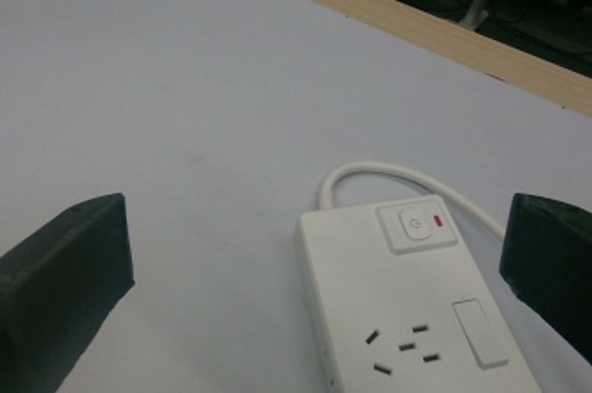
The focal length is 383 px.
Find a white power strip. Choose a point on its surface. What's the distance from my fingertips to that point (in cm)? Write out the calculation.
Where the fingertips would meet: at (308, 204), depth: about 11.2 cm
White power strip: at (417, 322), depth: about 17.6 cm
Ahead = object depth - fingertip depth = 17.6 - 11.2 = 6.4 cm
Right of the fingertips: about 5.5 cm
Down from the fingertips: about 5.8 cm
Total distance = sqrt(ahead^2 + right^2 + down^2) = sqrt(6.4^2 + 5.5^2 + 5.8^2) = 10.2 cm
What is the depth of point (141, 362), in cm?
18.2
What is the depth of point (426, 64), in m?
0.328
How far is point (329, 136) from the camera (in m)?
0.275
